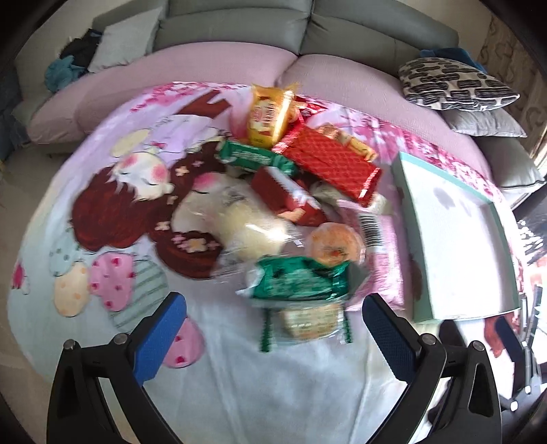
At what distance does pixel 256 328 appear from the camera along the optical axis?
0.524ft

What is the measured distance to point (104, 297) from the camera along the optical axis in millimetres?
149

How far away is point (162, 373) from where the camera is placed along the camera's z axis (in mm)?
130

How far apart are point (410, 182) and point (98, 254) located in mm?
415

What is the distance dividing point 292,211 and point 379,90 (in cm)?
54.1

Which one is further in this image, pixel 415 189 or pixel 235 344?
pixel 415 189

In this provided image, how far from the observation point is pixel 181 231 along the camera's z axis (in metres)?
0.194

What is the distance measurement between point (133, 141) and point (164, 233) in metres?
0.171

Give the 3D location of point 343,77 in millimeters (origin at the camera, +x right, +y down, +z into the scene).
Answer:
(197, -441, 440)

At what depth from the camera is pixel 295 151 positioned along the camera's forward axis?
0.224 metres

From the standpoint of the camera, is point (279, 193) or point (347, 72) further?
point (347, 72)

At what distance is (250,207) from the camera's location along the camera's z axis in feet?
0.533

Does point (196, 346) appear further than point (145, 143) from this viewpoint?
No

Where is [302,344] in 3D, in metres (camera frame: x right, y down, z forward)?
(0.025, 0.091, 0.156)

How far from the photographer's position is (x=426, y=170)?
26.0 centimetres

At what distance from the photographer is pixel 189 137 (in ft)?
0.814

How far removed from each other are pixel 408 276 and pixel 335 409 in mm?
156
